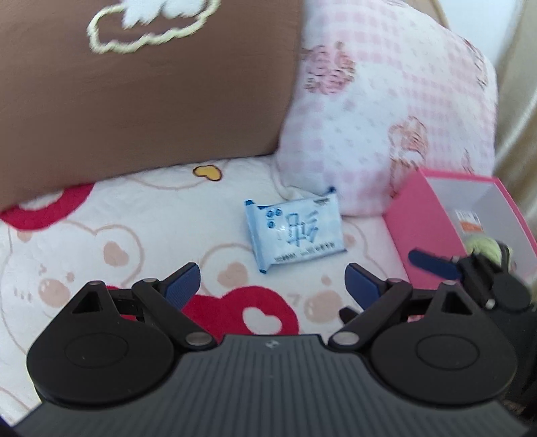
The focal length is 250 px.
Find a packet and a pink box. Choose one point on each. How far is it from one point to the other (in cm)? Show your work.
Packet: at (302, 229), depth: about 28.8 cm
Pink box: at (418, 219), depth: about 28.9 cm
Gap in the image plane: about 15.8 cm
Depth gap = 28.9 - 28.8 = 0.1 cm
Straight-line distance = sqrt(gap in the image plane^2 + depth gap^2) = sqrt(15.8^2 + 0.1^2) = 15.8 cm
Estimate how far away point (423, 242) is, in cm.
27.9
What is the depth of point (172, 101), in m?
0.256
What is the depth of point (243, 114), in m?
0.310
